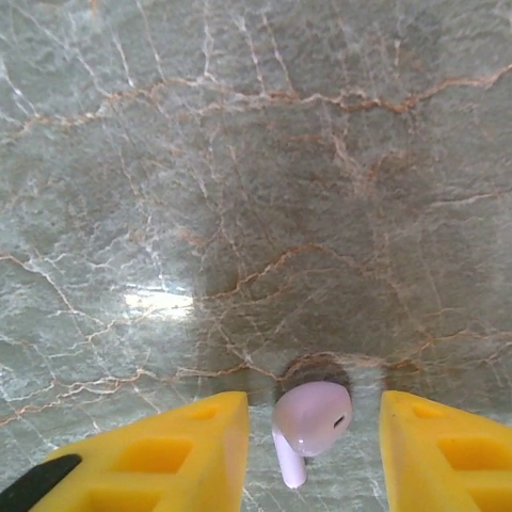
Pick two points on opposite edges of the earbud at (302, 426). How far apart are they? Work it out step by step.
Physical size ≈ 1.5 cm
Endpoints: (275, 405), (329, 447)
Size in pixels = √((329 − 275)² + (447 − 405)²) = 68 px
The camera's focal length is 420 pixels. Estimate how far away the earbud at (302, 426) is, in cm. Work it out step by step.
Depth = focal length × physical size ÷ size in pixels = 420 × 1.5 ÷ 68 = 9.3 cm
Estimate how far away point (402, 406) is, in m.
0.079
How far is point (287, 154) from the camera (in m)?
0.076
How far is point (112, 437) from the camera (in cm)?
6.8
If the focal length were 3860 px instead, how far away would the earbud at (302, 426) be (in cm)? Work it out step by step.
Depth = focal length × physical size ÷ size in pixels = 3860 × 1.5 ÷ 68 = 85.1 cm
